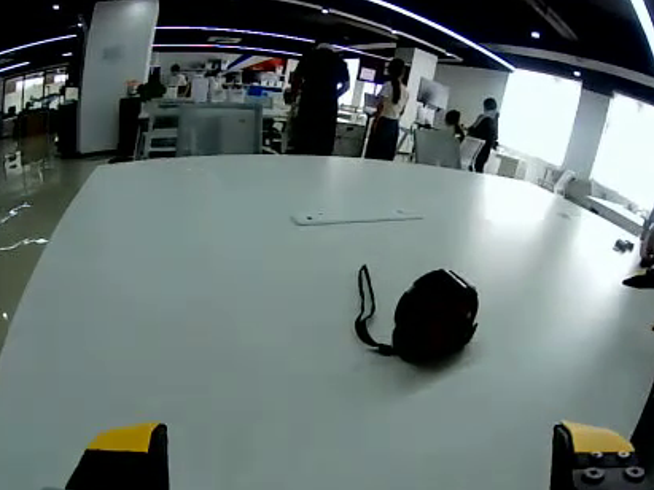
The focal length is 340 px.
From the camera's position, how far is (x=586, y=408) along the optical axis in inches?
9.88

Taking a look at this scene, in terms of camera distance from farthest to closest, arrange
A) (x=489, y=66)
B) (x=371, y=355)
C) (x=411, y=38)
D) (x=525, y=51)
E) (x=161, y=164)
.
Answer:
(x=411, y=38)
(x=489, y=66)
(x=525, y=51)
(x=161, y=164)
(x=371, y=355)

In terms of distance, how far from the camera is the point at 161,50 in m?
5.435

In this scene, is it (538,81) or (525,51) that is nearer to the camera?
(525,51)

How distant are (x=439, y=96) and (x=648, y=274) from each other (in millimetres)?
5002

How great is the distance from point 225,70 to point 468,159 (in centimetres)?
495.2

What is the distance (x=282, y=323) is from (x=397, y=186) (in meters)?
0.730

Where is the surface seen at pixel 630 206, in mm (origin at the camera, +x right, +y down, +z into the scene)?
(4600, -765, 3582)

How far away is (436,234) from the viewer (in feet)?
2.169

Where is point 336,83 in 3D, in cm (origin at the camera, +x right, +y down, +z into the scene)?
(4.7, -151.8, 290.7)

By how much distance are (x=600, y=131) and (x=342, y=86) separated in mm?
4395

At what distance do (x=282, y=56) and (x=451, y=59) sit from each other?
3.690 m

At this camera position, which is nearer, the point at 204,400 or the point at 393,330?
the point at 204,400

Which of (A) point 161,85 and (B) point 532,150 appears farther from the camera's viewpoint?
(B) point 532,150

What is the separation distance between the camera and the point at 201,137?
1.561m

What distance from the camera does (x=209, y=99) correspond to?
16.405 ft

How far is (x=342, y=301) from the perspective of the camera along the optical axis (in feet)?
1.294

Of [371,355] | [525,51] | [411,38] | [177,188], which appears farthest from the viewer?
[411,38]

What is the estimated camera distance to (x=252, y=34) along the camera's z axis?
19.378 ft

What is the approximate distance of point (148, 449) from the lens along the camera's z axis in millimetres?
80

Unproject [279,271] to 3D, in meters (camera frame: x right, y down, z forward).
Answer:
(-0.063, 0.034, 0.440)

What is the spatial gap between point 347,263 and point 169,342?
27.6 centimetres

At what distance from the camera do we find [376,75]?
3722mm
